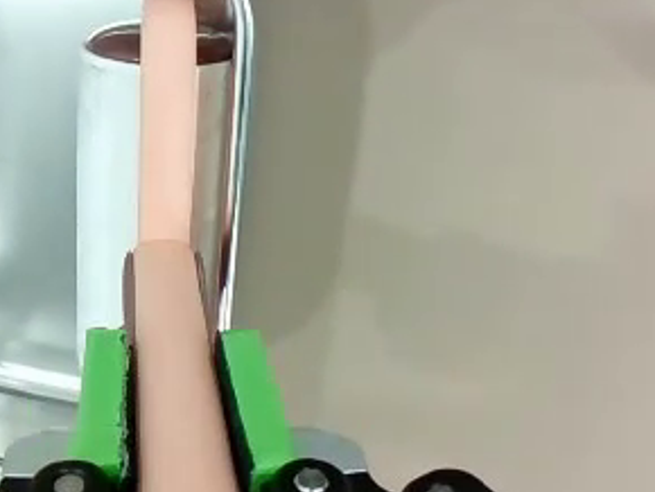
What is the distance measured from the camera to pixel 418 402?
0.920ft

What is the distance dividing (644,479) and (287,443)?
21.8cm

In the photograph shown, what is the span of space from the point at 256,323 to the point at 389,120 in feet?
0.267

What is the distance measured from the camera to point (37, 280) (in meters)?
0.271

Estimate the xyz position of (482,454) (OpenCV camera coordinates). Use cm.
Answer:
(5.7, 7.5, 28.8)

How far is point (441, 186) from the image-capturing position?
0.815ft

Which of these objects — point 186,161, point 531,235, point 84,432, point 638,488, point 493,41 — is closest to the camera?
point 84,432

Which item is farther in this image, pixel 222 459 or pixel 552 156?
pixel 552 156

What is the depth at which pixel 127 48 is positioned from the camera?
19.7cm

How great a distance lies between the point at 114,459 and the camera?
11.2cm

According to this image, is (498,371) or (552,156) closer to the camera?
(552,156)

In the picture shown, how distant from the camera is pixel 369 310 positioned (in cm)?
26.7

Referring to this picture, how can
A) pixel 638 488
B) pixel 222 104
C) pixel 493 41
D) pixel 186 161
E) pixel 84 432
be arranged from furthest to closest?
pixel 638 488 > pixel 493 41 > pixel 222 104 > pixel 186 161 > pixel 84 432

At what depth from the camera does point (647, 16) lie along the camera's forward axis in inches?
8.82

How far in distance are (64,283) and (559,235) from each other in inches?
6.48

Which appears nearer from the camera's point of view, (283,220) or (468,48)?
(468,48)

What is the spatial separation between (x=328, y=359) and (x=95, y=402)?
0.511 ft

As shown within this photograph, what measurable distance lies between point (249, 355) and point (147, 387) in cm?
1.8

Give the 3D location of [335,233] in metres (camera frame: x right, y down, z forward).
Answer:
(0.003, -0.004, 0.257)

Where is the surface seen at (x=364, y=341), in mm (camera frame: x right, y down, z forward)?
(13, 32, 272)

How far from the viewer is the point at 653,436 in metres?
0.281

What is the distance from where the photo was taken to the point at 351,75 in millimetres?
237

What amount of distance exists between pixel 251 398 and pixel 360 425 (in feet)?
0.530
